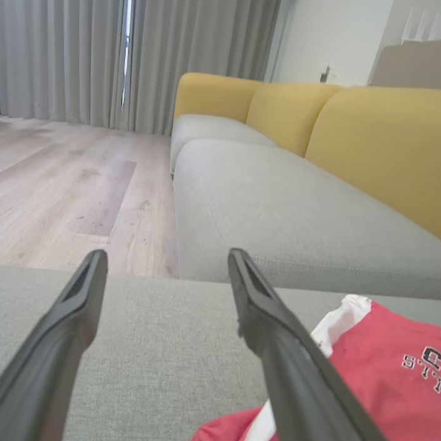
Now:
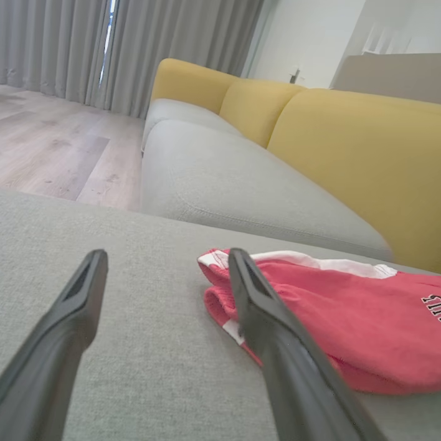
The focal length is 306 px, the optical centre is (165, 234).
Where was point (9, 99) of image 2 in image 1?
[37, 133]
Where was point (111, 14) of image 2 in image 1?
[127, 37]
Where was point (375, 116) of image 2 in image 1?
[438, 116]
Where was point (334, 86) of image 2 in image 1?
[372, 82]
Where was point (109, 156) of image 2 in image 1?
[138, 181]
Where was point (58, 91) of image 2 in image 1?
[83, 118]
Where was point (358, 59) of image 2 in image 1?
[398, 49]
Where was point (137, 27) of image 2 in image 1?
[154, 45]
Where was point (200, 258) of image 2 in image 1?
hidden
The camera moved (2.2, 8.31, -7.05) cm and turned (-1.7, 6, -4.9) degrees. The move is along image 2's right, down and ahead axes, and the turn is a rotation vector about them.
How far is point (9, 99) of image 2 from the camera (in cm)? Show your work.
Match in image 1: (37, 133)
Lens distortion: small
Without the rotation = (37, 133) rotated by (1.7, -6, 4.9) degrees = (6, 105)
Disparity in y = 105 - 99 = 6 px, too small to triangulate
Estimated depth ~ 261.7 cm
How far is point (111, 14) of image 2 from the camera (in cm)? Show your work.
Match in image 1: (127, 37)
Lens distortion: too large to triangulate
Estimated depth ~ 305.5 cm
